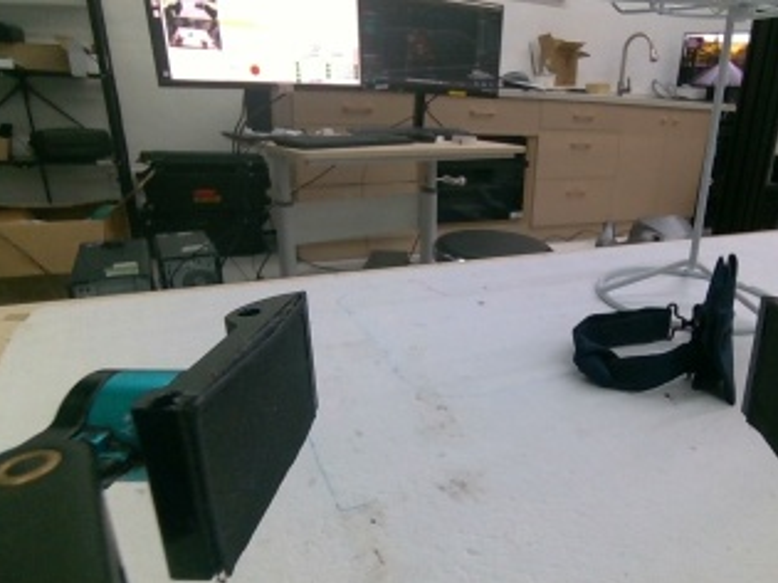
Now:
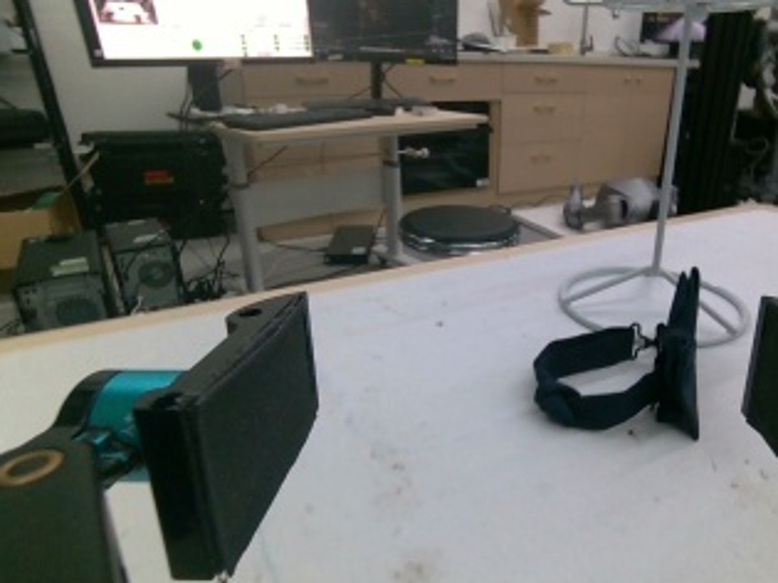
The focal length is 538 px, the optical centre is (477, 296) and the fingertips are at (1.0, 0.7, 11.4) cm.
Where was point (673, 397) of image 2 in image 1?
[711, 362]
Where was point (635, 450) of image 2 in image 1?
[672, 409]
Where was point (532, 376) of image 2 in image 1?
[570, 342]
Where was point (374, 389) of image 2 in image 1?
[418, 347]
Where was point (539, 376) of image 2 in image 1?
[578, 341]
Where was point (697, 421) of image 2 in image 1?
[734, 387]
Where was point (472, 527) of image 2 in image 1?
[513, 457]
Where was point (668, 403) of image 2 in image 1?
[704, 372]
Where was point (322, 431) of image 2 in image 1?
[369, 377]
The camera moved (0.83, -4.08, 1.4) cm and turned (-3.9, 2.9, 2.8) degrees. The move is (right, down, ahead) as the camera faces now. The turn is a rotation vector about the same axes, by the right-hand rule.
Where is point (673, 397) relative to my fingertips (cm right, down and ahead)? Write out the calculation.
Same point in image 1: (711, 362)
Lens distortion: small
Without the rotation = (711, 362) rotated by (3.9, -2.9, -2.8) degrees = (680, 314)
Parallax in y = 314 - 397 = -83 px
Pixels from centre = 314 - 296 = 18 px
Depth = (focal length * move down - pixels from centre * move ahead) / parallax = (538 * (-4.08) - 18 * 1.4) / (-83) = (-2195.04 - 25.2) / (-83) = -2220.24 / (-83) = 26.7 cm
Right of the camera = (x - centre x) * depth / focal length = (673 - 477) * 26.7 / 538 = 9.7 cm
Down from the camera = (y - centre y) * depth / focal length = (397 - 296) * 26.7 / 538 = 5.0 cm
From the fingertips = (right, down, depth) - fingertips = (9.7, 5.0, 26.7) - (1.0, 0.7, 11.4) = (8.7, 4.3, 15.3) cm
Between the fingers? no
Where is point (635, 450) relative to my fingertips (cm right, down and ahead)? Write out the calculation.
Same point in image 1: (672, 409)
Lens distortion: small
Without the rotation = (672, 409) rotated by (3.9, -2.9, -2.8) degrees = (644, 361)
Parallax in y = 361 - 450 = -89 px
Pixels from centre = 361 - 296 = 65 px
Depth = (focal length * move down - pixels from centre * move ahead) / parallax = (538 * (-4.08) - 65 * 1.4) / (-89) = (-2195.04 - 91) / (-89) = -2286.04 / (-89) = 25.7 cm
Right of the camera = (x - centre x) * depth / focal length = (635 - 477) * 25.7 / 538 = 7.5 cm
Down from the camera = (y - centre y) * depth / focal length = (450 - 296) * 25.7 / 538 = 7.4 cm
From the fingertips = (right, down, depth) - fingertips = (7.5, 7.4, 25.7) - (1.0, 0.7, 11.4) = (6.5, 6.7, 14.3) cm
Between the fingers? no
